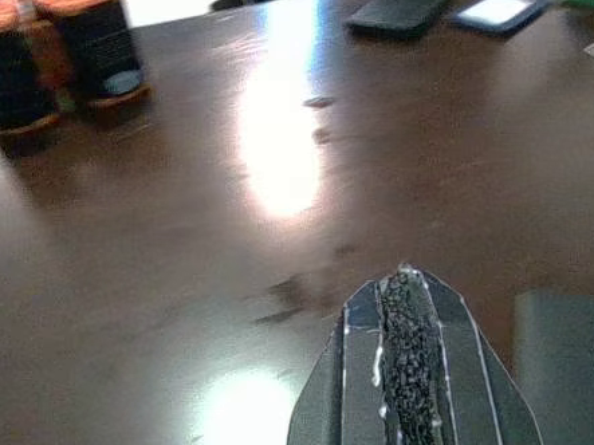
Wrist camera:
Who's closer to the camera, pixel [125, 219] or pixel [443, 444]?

pixel [443, 444]

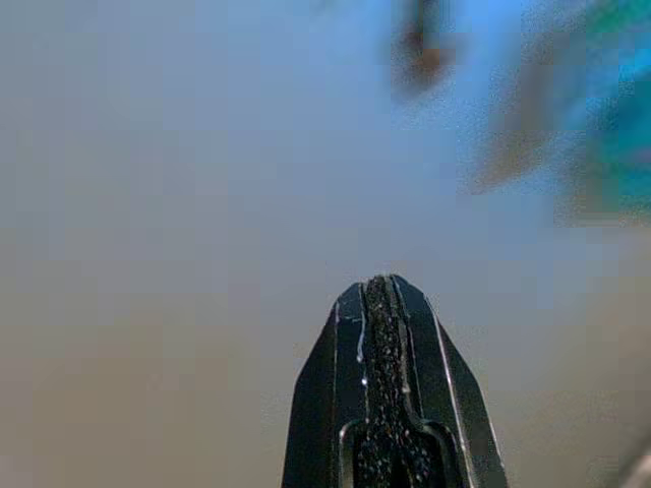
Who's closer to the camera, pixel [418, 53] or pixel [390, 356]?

pixel [390, 356]

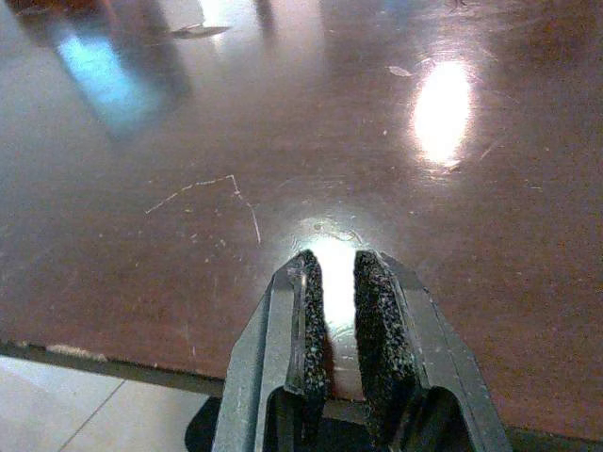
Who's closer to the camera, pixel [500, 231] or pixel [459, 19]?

pixel [500, 231]

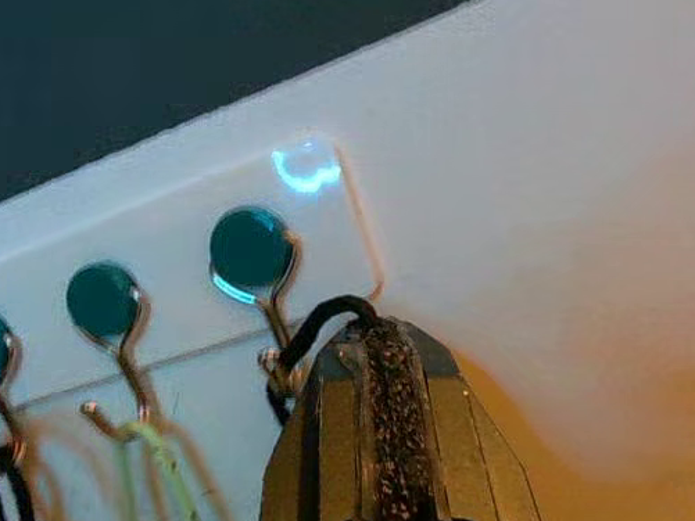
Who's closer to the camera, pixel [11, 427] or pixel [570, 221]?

pixel [570, 221]

